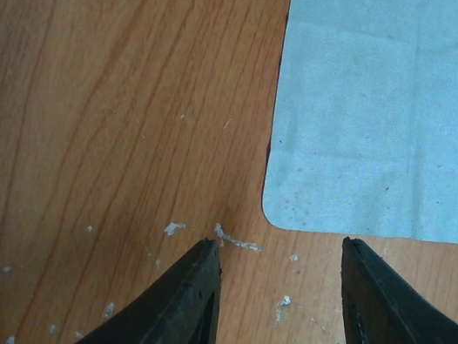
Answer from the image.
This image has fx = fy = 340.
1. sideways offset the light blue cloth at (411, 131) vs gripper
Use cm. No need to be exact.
6cm to the right
